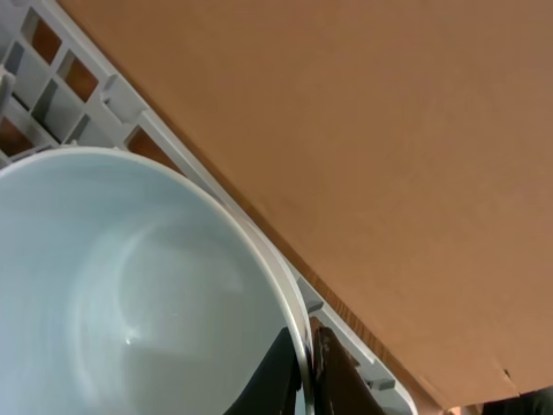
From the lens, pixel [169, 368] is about 6.0 inches away.
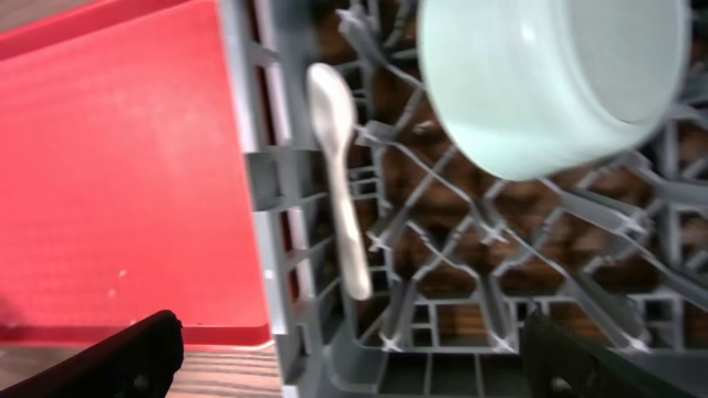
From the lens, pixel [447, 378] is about 9.0 inches away.
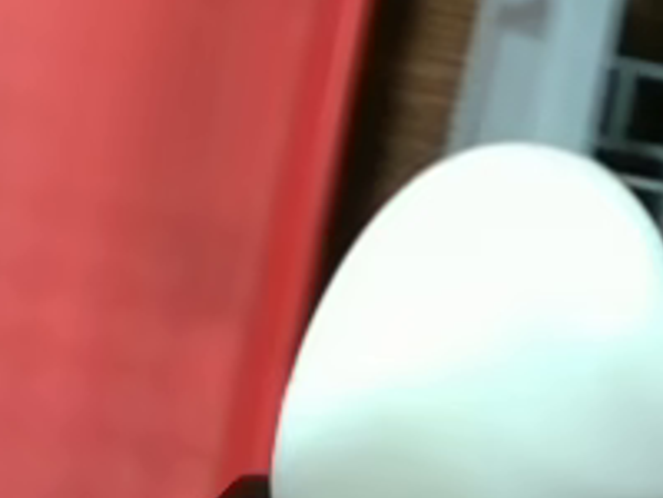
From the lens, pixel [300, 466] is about 3.7 inches away.
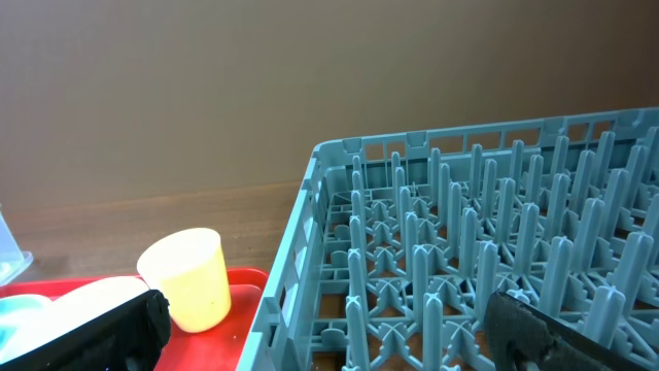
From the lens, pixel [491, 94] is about 21.2 inches away.
